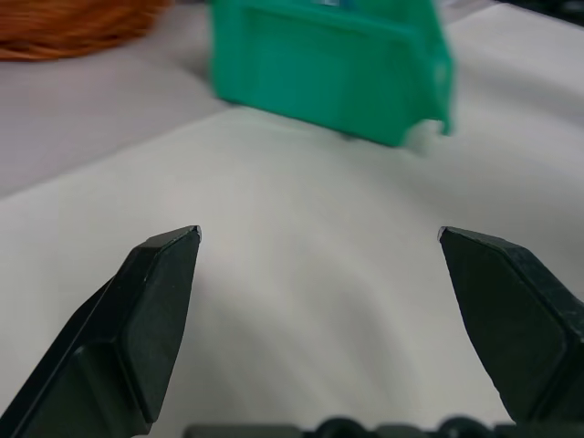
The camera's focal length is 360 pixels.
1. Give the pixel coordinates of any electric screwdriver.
I'd need a view that shows the electric screwdriver, and this one doesn't.
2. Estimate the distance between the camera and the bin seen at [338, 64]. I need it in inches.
Roughly 8 inches.
